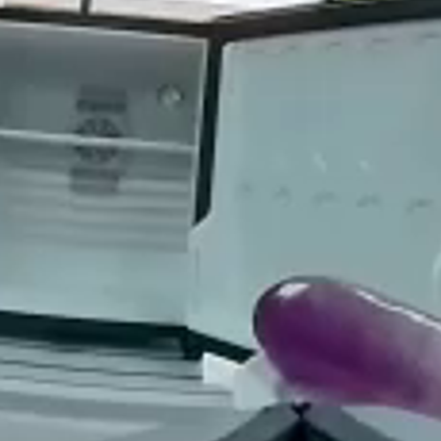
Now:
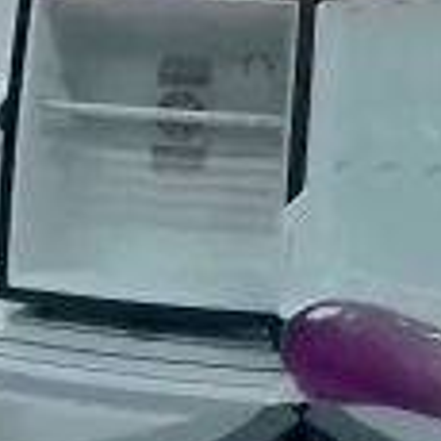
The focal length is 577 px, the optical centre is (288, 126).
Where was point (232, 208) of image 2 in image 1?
[144, 228]
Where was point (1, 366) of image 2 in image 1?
out of view
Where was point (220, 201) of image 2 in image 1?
[133, 221]
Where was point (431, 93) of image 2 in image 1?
[320, 129]
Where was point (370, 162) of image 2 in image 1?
[267, 189]
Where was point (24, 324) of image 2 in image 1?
out of view
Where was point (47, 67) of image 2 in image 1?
out of view
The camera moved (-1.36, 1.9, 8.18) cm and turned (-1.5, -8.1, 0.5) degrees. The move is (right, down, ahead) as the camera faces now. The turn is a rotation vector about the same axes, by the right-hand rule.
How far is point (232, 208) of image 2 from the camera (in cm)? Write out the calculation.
Same point in image 1: (144, 228)
Lens distortion: small
Corrected for the turn = (144, 228) rotated by (1.5, 8.1, -0.5) degrees = (229, 211)
Shift in x = 229 − 232 = -3 px, too small to triangulate
Depth ≈ 96.9 cm
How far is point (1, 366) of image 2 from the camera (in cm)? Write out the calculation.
Same point in image 1: out of view, so can't triangulate
Depth ≈ 62.1 cm
